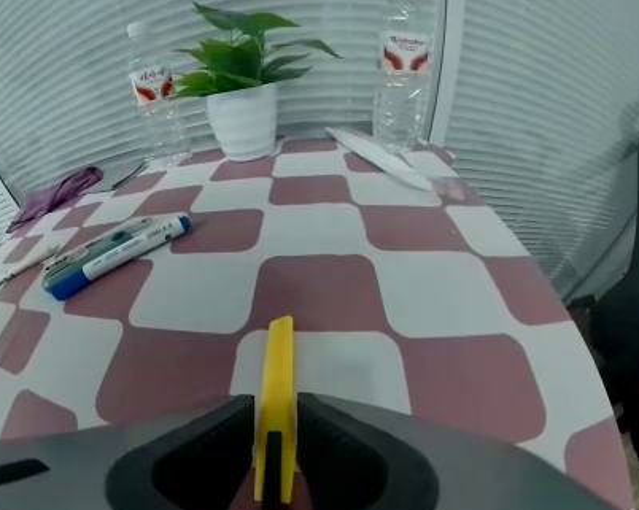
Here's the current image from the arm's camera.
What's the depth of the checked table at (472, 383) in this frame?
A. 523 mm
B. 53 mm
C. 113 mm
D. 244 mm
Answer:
C.
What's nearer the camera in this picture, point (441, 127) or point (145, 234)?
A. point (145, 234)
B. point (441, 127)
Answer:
A.
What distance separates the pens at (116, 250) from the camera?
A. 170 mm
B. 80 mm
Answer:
A.
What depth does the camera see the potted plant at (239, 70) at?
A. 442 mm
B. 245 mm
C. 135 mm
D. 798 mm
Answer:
B.
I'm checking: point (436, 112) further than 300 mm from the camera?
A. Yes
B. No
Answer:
A.
